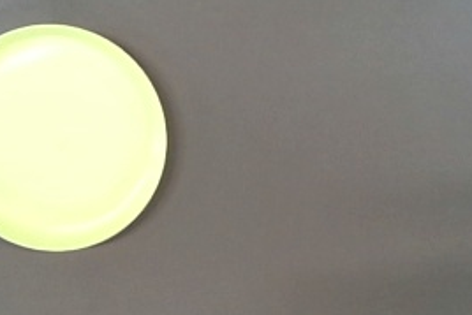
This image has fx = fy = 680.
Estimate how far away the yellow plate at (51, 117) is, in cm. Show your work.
Actual span: about 18.5 cm
Opposite edges: (52, 25), (52, 250)
Apparent span = 250 - 25 = 225 px
Depth = focal length * actual span / apparent span = 680 * 18.5 / 225 = 55.9 cm
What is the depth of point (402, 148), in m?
0.57
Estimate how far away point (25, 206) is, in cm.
57.2
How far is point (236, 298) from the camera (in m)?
0.59
